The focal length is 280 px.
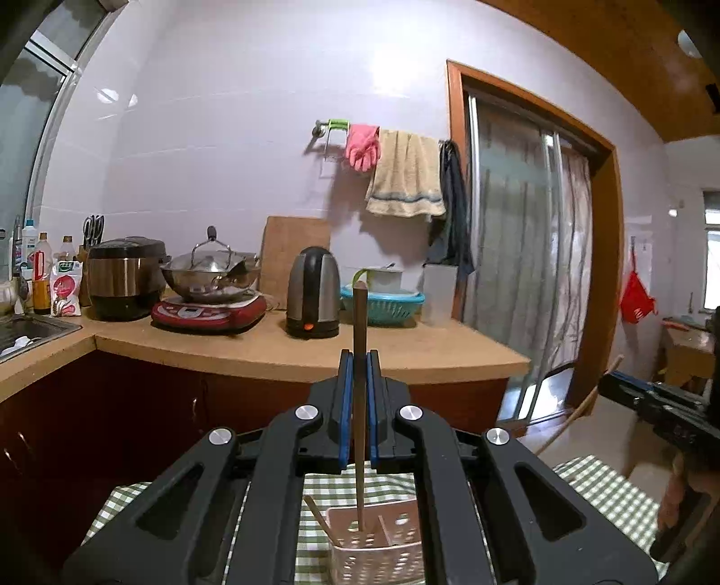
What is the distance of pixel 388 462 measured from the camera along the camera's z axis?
0.214 ft

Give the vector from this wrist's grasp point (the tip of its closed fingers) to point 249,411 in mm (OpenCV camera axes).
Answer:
(-243, 232, 408)

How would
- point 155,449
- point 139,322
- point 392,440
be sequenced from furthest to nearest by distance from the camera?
1. point 139,322
2. point 155,449
3. point 392,440

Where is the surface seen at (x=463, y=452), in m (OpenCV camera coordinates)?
(0.029, 0.046, 0.065)

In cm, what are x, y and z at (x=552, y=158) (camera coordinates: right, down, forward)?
(123.4, -84.6, 130.7)

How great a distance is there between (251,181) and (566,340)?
2298 millimetres

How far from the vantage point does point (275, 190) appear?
1.031 meters

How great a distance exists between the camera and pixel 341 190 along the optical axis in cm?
106.7

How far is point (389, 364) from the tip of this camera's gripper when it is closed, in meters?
0.461

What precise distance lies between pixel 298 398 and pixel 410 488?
0.997 ft

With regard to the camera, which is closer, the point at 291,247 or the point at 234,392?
the point at 234,392

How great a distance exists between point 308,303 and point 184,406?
407 millimetres

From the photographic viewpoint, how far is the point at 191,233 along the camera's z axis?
3.279 ft

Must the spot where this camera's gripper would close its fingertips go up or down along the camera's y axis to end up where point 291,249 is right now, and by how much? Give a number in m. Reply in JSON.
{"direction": "up", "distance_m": 0.188}

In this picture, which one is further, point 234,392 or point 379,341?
point 379,341

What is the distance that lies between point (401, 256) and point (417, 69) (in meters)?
0.963

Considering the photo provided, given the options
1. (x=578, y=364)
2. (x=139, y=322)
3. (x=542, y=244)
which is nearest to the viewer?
(x=139, y=322)

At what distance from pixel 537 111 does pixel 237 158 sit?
172.5 cm

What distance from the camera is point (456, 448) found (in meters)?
0.061

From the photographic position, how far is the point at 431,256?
1060 millimetres

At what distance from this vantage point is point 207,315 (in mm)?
629

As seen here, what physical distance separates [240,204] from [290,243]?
280 millimetres

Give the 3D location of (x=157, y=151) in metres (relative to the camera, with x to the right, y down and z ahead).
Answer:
(-0.954, -0.655, 0.925)

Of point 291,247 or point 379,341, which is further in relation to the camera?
point 291,247

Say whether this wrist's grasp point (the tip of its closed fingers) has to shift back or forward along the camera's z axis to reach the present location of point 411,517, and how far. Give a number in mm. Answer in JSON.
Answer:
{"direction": "forward", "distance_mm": 118}

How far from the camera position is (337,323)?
2.467 ft

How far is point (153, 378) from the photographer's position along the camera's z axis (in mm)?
501
